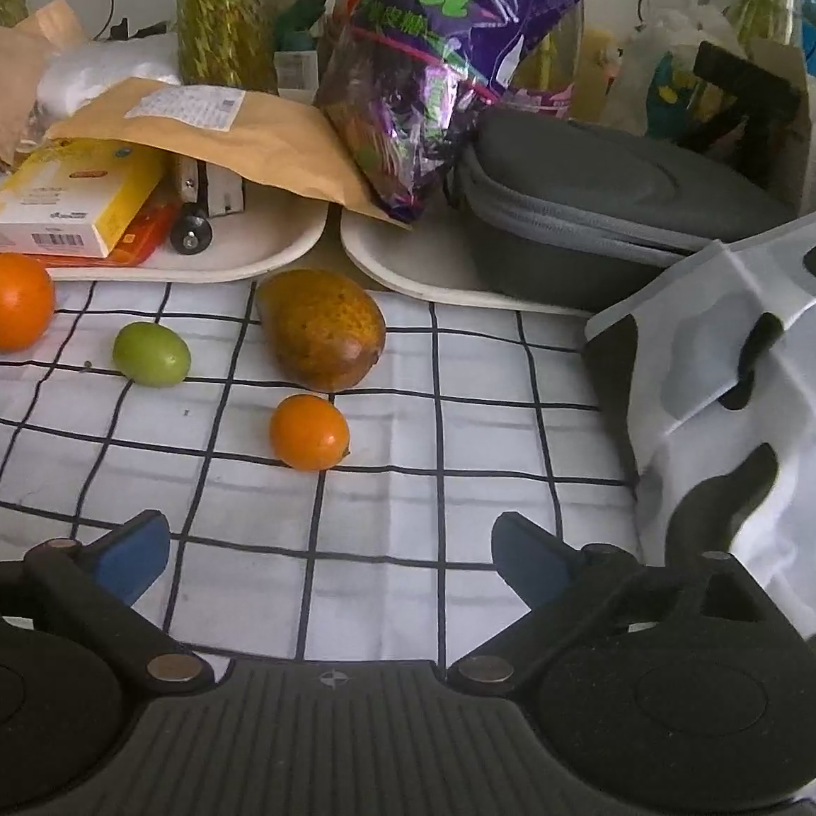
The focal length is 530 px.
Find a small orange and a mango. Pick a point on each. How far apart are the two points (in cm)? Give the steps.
Small orange: at (309, 434), depth: about 19.6 cm
Mango: at (325, 332), depth: about 21.5 cm
Gap across the image: about 4.0 cm
Depth gap = 21.5 - 19.6 = 1.9 cm
Total distance = sqrt(gap across the image^2 + depth gap^2) = sqrt(4.0^2 + 1.9^2) = 4.4 cm
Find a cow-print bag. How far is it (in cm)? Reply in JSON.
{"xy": [749, 379], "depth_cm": 15.7}
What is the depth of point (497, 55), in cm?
24.2
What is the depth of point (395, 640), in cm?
16.1
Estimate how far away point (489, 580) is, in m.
0.175
